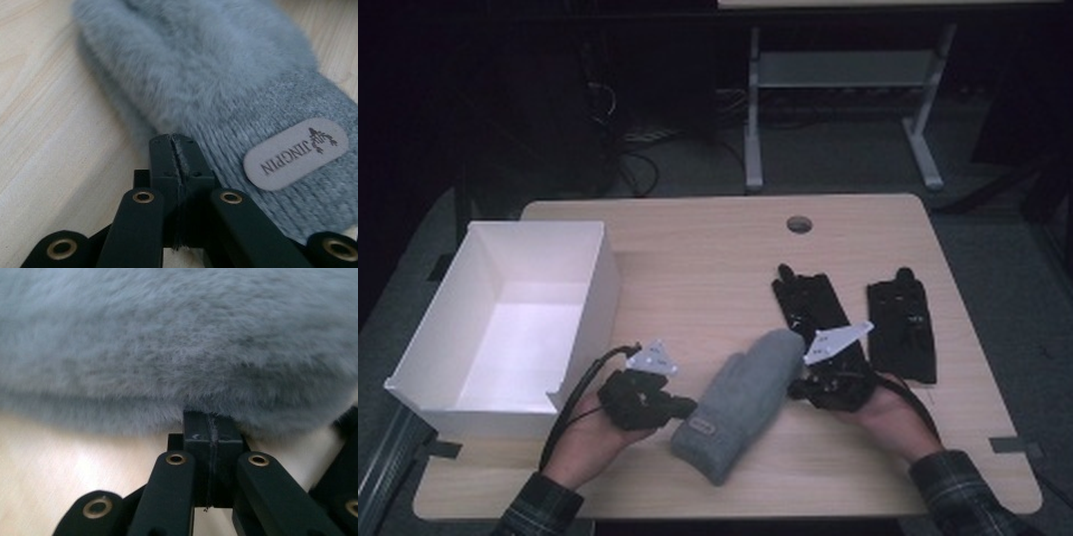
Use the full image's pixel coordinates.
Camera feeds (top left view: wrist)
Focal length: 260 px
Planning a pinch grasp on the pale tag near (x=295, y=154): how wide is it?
The pale tag near (x=295, y=154): about 0.8in.

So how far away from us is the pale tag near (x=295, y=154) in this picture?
Depth: 4.2in.

